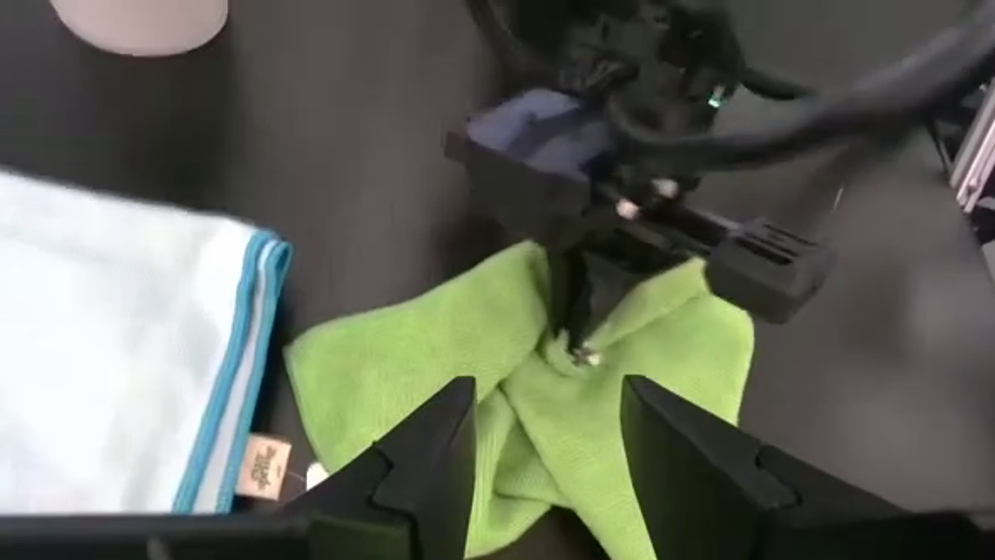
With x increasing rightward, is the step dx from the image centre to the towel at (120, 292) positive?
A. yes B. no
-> B
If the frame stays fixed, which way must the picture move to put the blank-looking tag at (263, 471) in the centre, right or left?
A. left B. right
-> B
